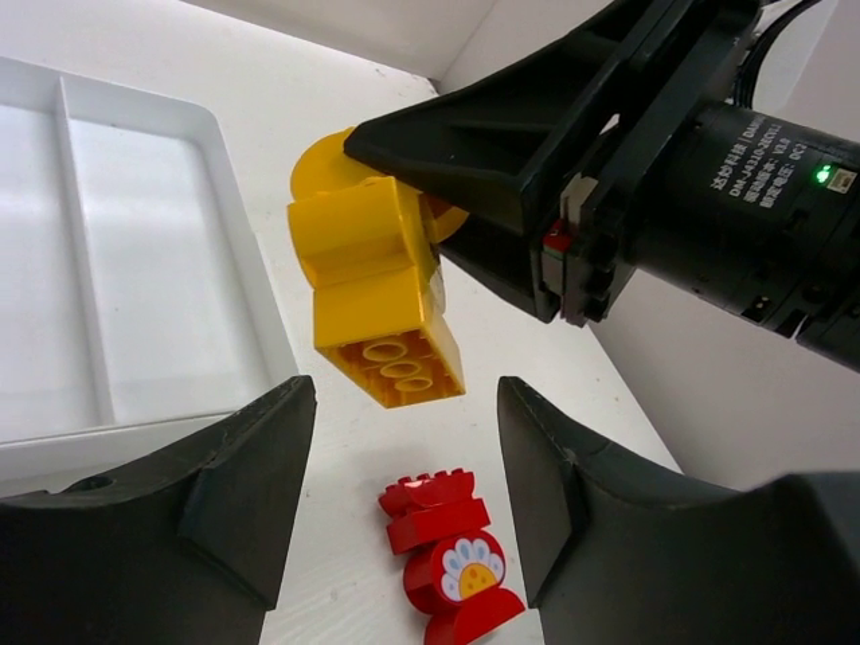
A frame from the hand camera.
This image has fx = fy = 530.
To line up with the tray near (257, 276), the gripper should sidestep left.
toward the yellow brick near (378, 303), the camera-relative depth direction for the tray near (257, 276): closer
